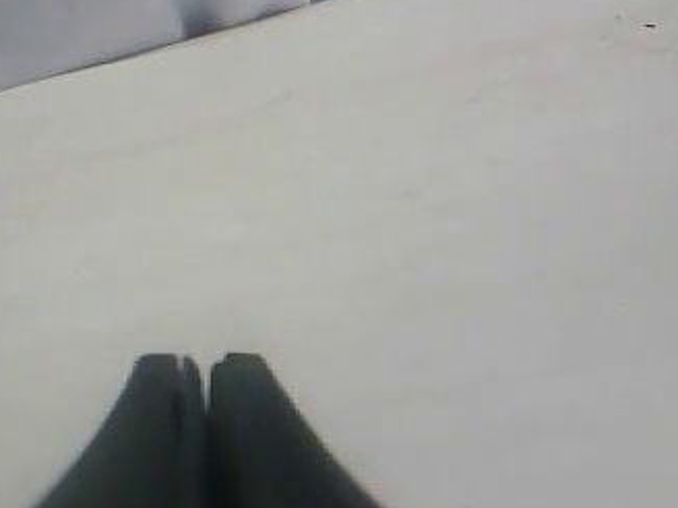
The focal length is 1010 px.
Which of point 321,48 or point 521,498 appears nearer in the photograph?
point 521,498

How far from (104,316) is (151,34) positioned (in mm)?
274

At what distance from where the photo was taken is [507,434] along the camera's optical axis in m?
0.35

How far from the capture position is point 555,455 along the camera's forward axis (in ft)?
1.13

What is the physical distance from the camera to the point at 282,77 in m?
0.59

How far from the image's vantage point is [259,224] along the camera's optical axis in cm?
47.9

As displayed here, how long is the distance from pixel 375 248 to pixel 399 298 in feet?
0.12

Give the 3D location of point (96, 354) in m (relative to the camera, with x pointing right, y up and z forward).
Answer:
(-0.103, -0.043, 0.425)

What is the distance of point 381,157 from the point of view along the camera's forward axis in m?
0.50

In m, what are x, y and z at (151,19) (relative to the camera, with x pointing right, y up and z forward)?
(-0.121, 0.153, 0.649)

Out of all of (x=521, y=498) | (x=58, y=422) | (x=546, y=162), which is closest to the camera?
(x=521, y=498)

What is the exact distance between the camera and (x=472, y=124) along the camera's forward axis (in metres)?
0.51

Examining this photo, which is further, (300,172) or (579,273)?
(300,172)

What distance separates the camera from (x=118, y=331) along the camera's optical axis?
43.4 centimetres

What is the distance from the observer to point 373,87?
1.844 feet

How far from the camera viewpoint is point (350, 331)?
1.338 feet

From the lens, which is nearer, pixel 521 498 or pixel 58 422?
pixel 521 498

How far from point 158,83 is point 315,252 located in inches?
8.78

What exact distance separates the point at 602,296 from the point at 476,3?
278mm

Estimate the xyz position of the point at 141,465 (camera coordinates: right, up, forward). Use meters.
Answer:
(-0.017, -0.018, 0.087)

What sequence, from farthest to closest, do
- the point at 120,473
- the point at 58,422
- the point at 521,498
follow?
the point at 58,422 → the point at 521,498 → the point at 120,473

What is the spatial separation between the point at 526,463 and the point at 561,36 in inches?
11.68

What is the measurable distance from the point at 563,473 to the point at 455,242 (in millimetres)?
128
